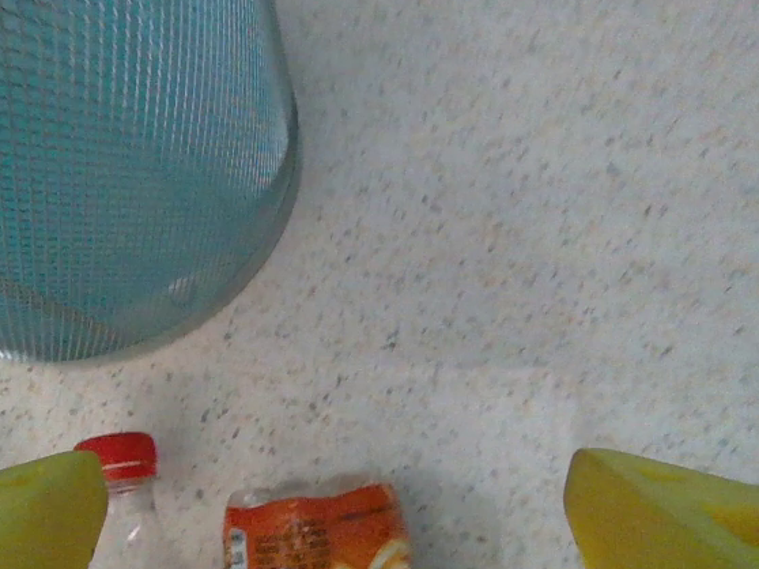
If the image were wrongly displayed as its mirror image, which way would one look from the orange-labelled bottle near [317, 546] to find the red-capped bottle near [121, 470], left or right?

right

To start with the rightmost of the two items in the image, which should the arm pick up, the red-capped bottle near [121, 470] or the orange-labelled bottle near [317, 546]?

the orange-labelled bottle

